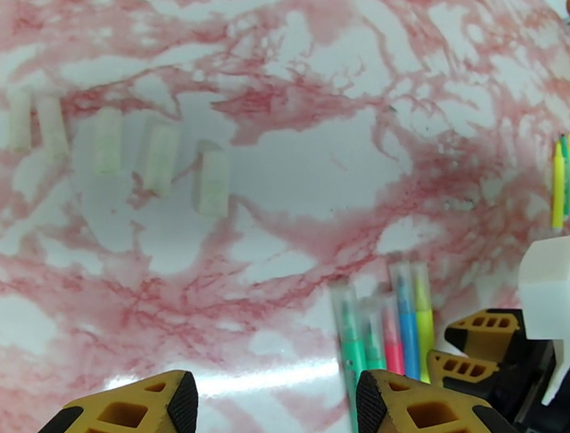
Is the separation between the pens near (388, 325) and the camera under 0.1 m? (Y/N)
N.

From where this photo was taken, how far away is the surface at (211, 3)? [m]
0.191 m.

